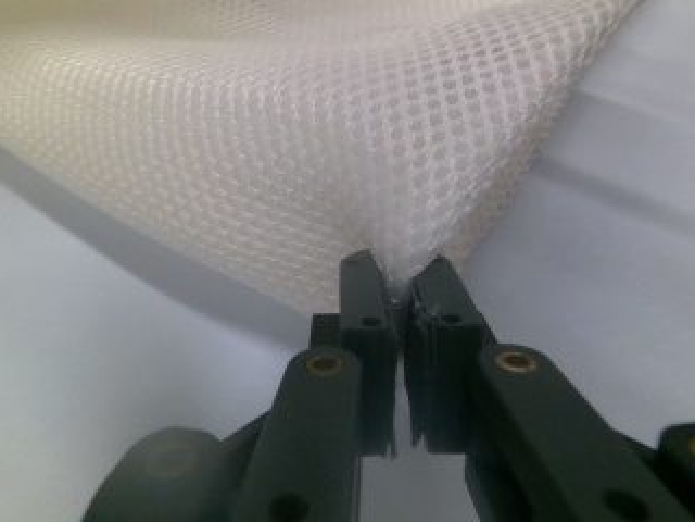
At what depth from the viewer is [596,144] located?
16.9 cm

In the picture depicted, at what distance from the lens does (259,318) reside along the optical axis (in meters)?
0.138

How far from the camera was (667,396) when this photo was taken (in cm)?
12.2

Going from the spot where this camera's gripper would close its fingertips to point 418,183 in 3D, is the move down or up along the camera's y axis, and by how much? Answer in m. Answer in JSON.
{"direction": "up", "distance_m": 0.025}

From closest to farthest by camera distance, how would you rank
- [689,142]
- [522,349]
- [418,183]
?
[522,349], [418,183], [689,142]

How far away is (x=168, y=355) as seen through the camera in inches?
5.45

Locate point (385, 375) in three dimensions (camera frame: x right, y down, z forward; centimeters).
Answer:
(0.6, 1.8, 7.6)

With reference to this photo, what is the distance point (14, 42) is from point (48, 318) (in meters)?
0.120

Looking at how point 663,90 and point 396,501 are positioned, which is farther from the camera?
point 663,90

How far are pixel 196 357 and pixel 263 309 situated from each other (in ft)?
0.079

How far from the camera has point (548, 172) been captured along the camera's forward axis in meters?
0.162

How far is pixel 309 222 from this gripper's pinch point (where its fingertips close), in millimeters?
28

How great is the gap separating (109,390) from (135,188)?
0.060 metres

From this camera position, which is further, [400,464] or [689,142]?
[689,142]

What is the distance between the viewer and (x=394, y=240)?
10.8cm

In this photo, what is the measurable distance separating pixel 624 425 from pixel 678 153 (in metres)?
0.104

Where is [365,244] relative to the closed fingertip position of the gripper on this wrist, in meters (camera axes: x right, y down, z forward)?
(-0.005, -0.010, 0.003)

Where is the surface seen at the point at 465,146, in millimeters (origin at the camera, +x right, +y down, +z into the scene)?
(29, -28, 117)

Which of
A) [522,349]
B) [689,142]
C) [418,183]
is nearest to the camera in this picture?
[522,349]

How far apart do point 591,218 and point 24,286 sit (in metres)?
0.184

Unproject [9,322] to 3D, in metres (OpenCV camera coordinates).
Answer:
(-0.103, 0.019, 0.144)

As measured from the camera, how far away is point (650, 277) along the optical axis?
0.462 ft

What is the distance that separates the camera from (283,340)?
135 millimetres

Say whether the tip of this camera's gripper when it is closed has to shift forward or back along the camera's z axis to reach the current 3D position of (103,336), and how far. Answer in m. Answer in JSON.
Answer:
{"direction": "forward", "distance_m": 0.030}

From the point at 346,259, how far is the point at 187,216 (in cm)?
5.9

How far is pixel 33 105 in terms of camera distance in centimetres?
16.7

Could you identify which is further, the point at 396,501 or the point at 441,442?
the point at 396,501
